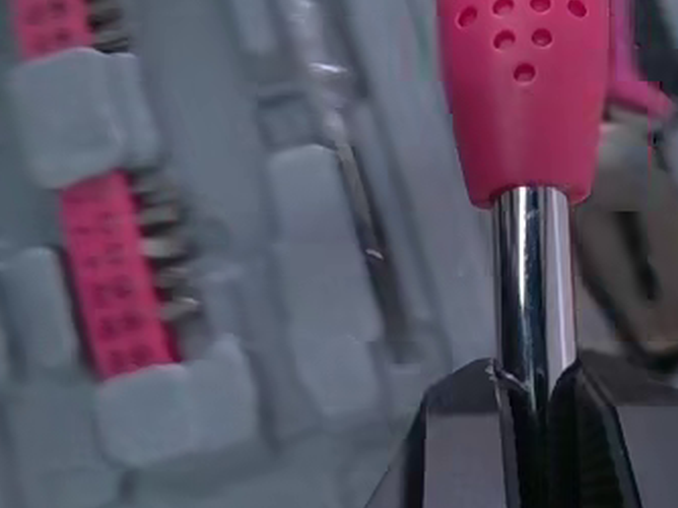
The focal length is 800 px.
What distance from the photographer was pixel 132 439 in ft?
0.579

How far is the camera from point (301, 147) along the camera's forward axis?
0.191 metres

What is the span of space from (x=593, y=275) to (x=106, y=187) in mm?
112

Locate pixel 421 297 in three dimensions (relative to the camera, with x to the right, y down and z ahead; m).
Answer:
(0.019, 0.010, 0.178)

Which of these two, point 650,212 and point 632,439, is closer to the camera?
point 632,439

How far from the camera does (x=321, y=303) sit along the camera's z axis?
0.179 metres

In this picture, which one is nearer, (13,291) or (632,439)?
(632,439)

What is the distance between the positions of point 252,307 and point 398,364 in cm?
3.6

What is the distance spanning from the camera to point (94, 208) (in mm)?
188

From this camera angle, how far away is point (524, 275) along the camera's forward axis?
9.5 cm

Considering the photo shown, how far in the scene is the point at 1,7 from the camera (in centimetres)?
21.0

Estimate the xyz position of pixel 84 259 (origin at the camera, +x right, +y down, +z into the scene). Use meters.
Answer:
(-0.056, 0.002, 0.186)

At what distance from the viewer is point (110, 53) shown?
0.658 feet

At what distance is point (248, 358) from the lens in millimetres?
180

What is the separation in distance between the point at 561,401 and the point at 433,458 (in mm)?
26

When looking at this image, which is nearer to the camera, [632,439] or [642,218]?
[632,439]

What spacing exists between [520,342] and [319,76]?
0.116 meters

